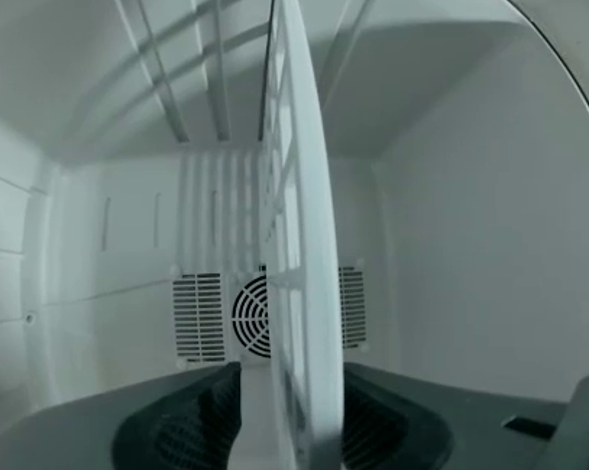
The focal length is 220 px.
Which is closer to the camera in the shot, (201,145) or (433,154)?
(433,154)

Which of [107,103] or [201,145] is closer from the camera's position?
[107,103]

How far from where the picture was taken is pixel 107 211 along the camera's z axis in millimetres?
184

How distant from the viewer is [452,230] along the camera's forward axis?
0.161 m

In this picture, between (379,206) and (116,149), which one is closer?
(116,149)

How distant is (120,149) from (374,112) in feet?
0.797

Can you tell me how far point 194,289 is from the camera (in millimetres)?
189

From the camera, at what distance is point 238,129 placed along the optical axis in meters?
0.188

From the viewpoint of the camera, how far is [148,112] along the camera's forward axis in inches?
5.71

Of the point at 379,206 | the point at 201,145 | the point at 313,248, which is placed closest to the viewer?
the point at 313,248

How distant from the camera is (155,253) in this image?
0.618 feet

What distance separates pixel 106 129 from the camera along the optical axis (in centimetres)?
14.7

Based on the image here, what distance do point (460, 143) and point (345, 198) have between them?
122 millimetres

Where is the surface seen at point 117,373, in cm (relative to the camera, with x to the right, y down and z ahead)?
(-18.0, 14.0, 15.8)

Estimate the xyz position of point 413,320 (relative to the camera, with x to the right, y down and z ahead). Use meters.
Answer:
(0.121, 0.084, 0.197)

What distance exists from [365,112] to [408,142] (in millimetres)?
58

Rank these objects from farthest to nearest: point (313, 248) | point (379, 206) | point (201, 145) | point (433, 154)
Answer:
point (379, 206) > point (201, 145) > point (433, 154) > point (313, 248)

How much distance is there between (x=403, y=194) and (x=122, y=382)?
1.156ft

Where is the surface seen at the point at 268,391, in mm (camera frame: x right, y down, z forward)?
(-24, 150, 179)

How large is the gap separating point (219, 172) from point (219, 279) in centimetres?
10.7

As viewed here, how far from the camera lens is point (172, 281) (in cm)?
18.7

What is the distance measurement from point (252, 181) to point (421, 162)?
0.164 m

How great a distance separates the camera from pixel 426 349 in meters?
0.176
